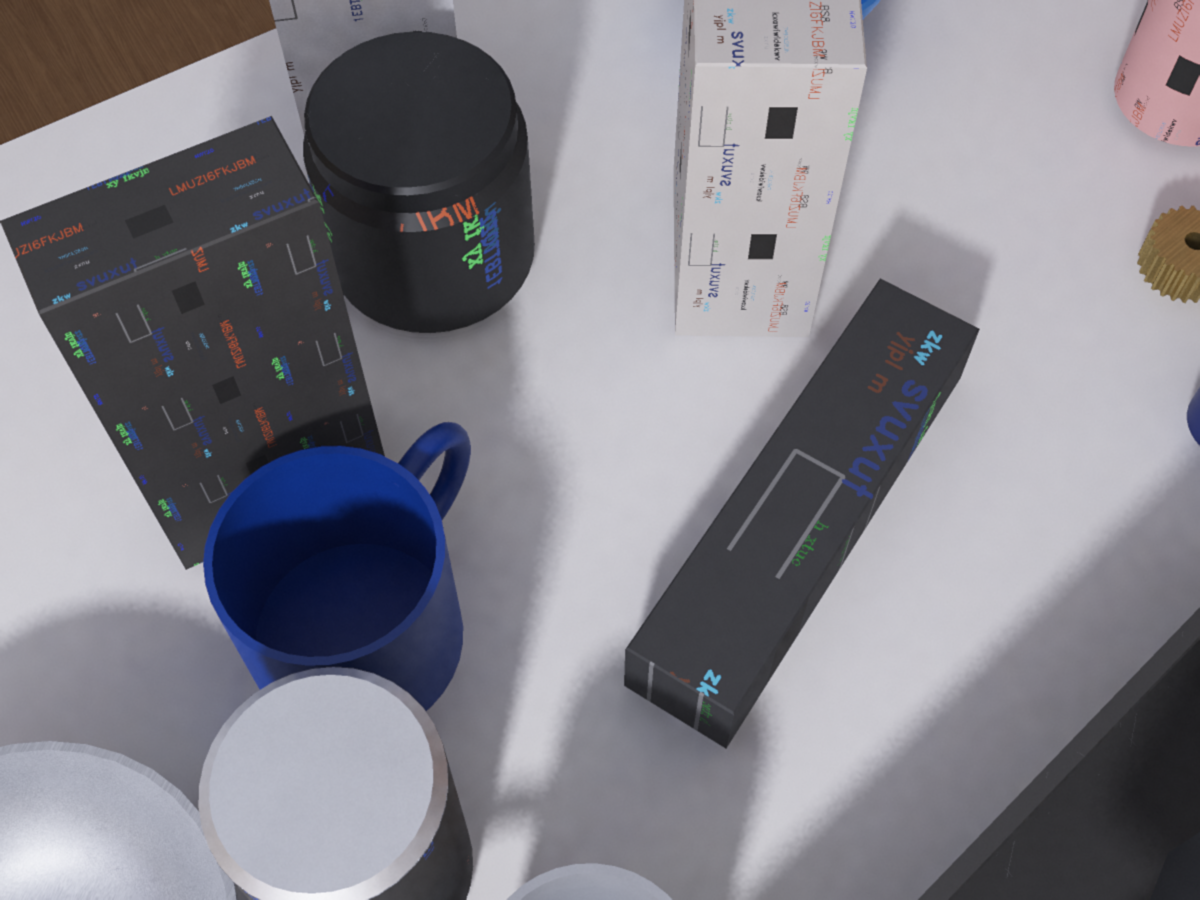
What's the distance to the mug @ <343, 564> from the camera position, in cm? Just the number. 60.5
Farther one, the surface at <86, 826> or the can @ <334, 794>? surface at <86, 826>
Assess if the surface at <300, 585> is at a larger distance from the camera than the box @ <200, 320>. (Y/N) Y
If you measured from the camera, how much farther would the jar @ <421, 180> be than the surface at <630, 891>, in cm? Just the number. 9.5
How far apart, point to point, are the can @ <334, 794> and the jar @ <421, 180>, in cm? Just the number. 23.9
